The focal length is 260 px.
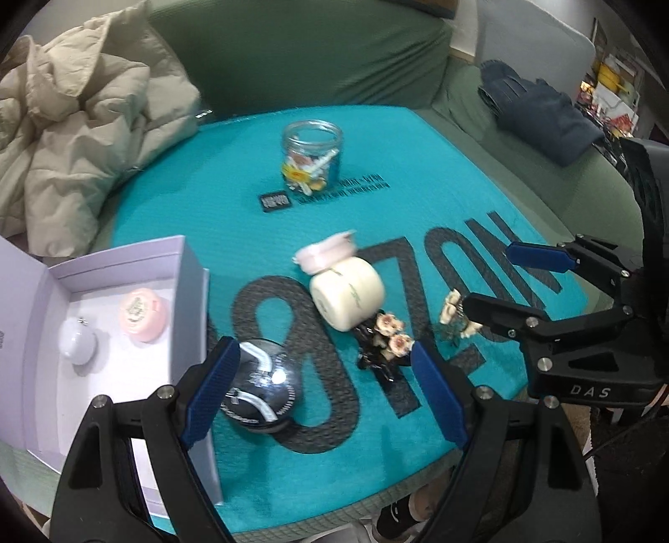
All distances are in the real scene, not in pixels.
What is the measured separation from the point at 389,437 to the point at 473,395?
0.138m

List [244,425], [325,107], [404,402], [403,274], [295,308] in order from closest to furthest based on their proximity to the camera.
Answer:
1. [244,425]
2. [404,402]
3. [295,308]
4. [403,274]
5. [325,107]

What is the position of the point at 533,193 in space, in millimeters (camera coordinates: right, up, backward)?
(476, 175, -438)

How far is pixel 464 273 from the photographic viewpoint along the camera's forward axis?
273mm

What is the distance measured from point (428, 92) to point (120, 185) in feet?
2.682

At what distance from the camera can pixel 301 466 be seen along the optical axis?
155mm

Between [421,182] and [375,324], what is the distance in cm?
26.4

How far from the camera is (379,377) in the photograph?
0.664ft

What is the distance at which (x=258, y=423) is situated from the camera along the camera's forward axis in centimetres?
13.8

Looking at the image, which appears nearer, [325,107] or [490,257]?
[490,257]

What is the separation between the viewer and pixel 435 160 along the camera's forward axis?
40.6 centimetres

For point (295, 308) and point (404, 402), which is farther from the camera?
point (295, 308)

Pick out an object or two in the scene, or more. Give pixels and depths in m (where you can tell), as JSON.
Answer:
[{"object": "dark blue garment", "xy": [540, 113]}, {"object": "pink lid", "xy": [326, 253], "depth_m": 0.211}, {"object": "teal mat", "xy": [418, 176], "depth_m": 0.372}, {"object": "flower hair clip", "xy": [385, 343], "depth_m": 0.189}, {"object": "cream jar", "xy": [349, 293], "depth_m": 0.191}, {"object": "black round tin", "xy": [261, 393], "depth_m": 0.151}]

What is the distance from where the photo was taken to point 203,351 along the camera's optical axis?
0.642 ft

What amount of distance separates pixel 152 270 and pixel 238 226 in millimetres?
112

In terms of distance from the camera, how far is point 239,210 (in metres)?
0.300

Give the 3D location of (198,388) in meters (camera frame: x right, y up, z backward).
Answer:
(-0.045, -0.041, -0.075)

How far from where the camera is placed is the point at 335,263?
211mm
